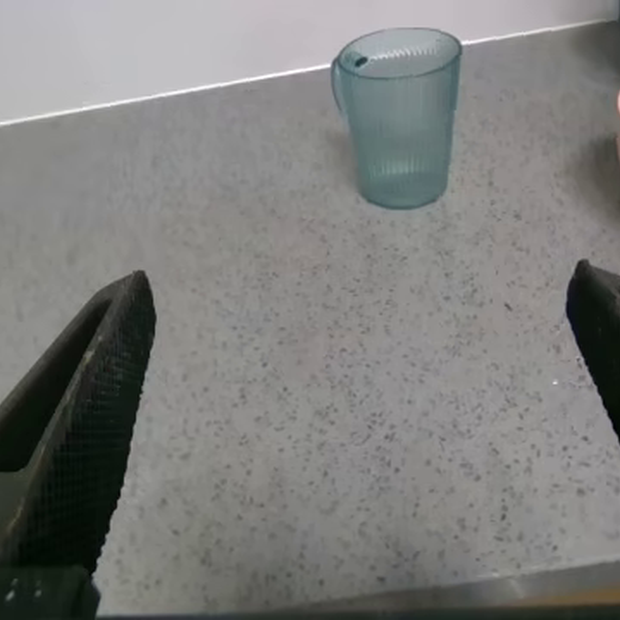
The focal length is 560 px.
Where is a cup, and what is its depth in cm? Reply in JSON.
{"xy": [402, 152], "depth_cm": 39.0}
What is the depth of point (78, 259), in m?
0.45
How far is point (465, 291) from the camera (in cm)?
36.3
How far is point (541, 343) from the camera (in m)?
0.33
